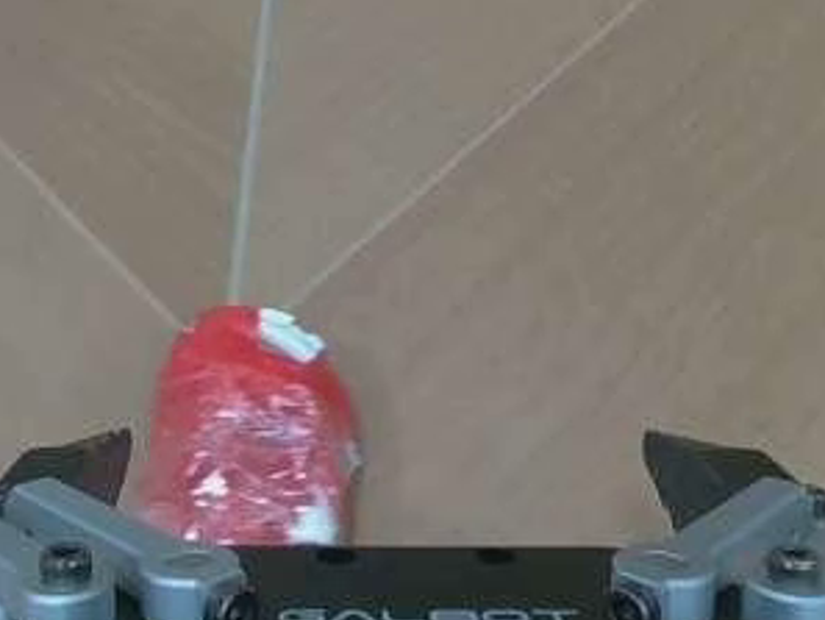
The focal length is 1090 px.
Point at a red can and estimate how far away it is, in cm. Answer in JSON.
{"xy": [245, 435], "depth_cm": 26.0}
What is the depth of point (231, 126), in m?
0.37
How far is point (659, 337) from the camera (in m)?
0.30
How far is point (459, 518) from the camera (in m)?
0.28
